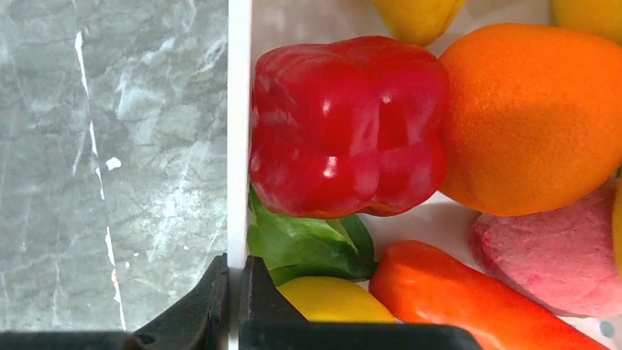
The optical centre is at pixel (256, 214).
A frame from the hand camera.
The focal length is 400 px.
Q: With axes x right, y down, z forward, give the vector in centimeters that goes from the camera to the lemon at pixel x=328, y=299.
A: [3.0, 3.5, 16.6]
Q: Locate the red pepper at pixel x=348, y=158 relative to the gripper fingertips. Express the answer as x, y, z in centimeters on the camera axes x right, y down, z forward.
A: [3.2, -3.5, -3.5]
